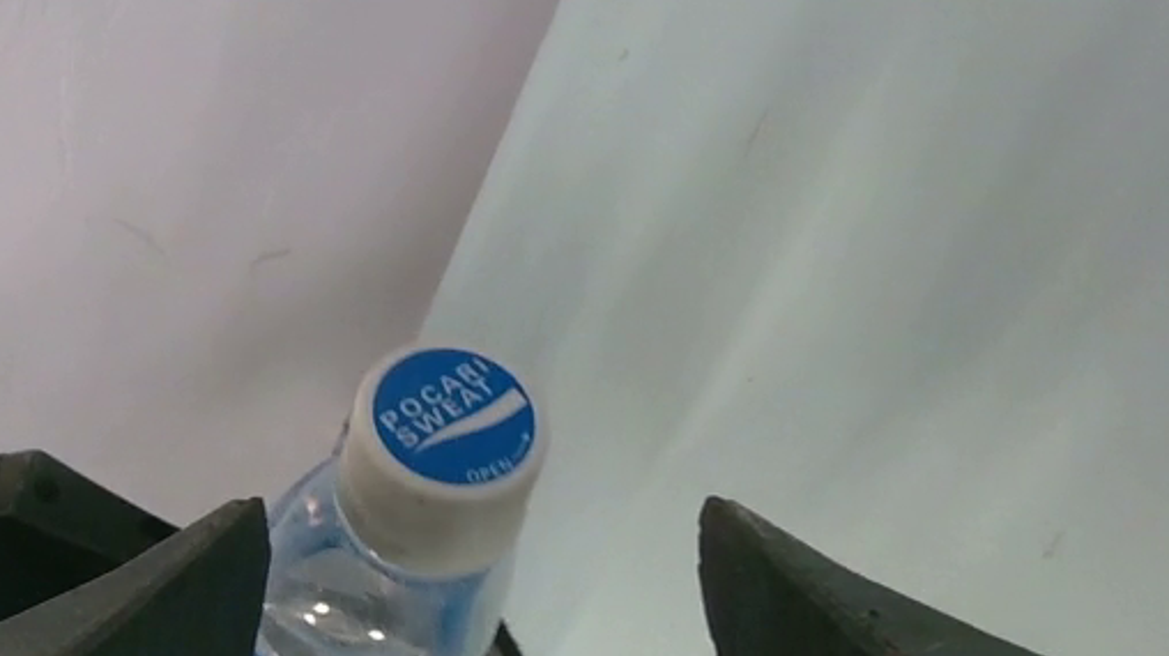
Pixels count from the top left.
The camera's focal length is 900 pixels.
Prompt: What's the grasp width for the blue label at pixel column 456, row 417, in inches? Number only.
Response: 1.0

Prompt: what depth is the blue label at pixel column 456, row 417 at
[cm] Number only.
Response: 13.6

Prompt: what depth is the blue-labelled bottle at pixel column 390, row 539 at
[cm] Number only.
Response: 13.9

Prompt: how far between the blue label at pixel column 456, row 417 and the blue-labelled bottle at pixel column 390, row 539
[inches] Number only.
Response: 0.9

